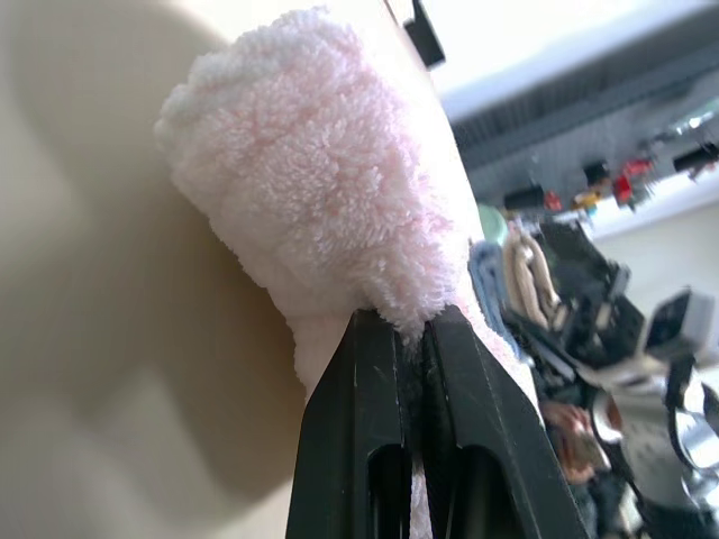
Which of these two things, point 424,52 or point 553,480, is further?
point 424,52

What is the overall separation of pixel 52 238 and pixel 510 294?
1.703 feet

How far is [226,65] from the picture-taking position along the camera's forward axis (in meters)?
0.08

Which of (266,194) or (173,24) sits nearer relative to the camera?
(266,194)

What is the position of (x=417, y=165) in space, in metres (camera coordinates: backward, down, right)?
(-0.078, -0.019, 0.010)

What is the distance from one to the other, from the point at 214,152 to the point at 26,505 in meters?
0.07

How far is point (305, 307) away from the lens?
8.9cm

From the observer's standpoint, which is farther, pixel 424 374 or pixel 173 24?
pixel 173 24

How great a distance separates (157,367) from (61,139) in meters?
0.05

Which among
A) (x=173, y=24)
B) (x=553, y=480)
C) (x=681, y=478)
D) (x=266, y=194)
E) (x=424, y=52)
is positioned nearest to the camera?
(x=553, y=480)

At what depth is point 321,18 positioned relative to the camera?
80mm

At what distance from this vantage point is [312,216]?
79mm

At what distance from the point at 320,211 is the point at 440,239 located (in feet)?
0.07

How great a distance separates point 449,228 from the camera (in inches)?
3.20

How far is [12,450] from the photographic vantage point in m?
0.07

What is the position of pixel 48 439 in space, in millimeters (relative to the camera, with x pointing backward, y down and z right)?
(-76, 30, -54)

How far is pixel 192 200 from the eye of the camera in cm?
8.7

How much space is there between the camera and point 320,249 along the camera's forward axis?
0.08 metres

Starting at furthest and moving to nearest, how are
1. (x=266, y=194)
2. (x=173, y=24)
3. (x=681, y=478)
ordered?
1. (x=681, y=478)
2. (x=173, y=24)
3. (x=266, y=194)

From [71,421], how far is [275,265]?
4.6cm

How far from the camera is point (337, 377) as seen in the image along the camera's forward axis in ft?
0.23

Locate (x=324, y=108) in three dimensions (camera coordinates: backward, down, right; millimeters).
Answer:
(-77, -28, -6)

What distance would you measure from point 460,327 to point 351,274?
0.02m
